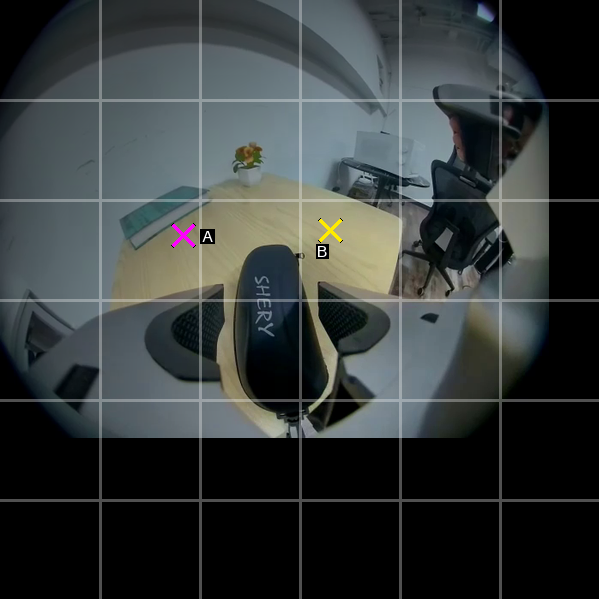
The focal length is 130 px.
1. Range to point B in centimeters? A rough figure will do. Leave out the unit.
26
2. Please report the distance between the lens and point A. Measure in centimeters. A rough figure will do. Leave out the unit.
25
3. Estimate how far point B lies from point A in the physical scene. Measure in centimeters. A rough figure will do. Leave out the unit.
32
